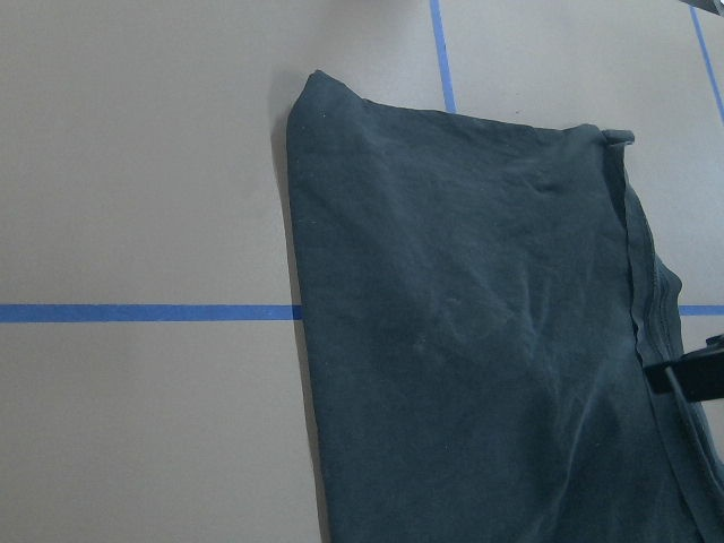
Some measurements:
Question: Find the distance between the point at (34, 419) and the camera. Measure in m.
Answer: About 0.268 meters

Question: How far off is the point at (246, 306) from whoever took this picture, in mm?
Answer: About 330 millimeters

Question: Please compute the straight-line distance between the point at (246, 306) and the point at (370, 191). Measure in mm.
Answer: About 116 millimeters

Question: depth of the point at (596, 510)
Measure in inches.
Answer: About 15.2 inches

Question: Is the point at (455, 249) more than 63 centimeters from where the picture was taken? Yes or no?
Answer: No

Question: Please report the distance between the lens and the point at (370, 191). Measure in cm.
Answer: About 36.6 centimeters

